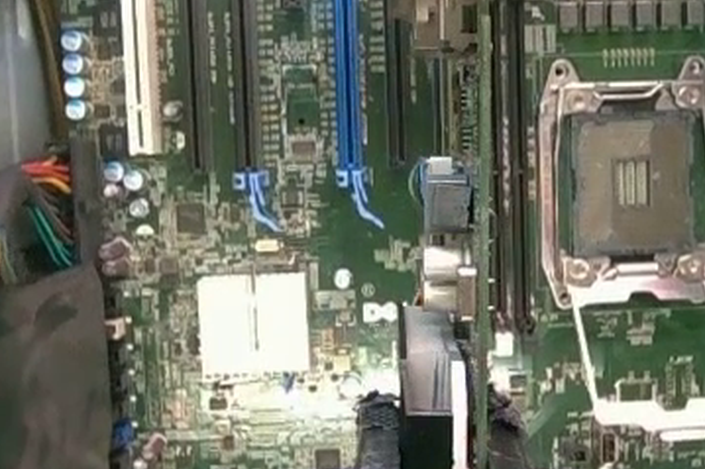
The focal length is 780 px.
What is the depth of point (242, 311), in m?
0.316
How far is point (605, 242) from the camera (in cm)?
32.0
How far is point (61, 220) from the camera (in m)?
0.291
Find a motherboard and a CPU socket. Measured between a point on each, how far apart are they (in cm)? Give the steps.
Motherboard: pixel (266, 152), depth ≈ 31.6 cm
CPU socket: pixel (631, 181), depth ≈ 31.9 cm
Difference across the image ≈ 15.1 cm
Depth difference = 31.9 - 31.6 = 0.3 cm
Total distance = √(difference across the image² + depth difference²) = √(15.1² + 0.3²) = 15.1 cm
